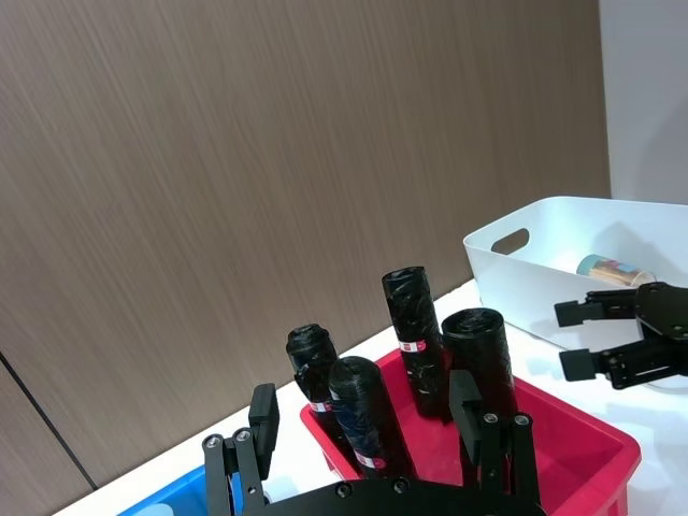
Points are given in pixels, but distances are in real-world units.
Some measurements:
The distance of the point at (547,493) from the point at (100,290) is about 49.5cm.
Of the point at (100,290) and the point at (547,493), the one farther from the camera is the point at (100,290).
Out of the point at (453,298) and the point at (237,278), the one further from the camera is the point at (453,298).
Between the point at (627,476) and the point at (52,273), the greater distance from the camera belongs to the point at (52,273).
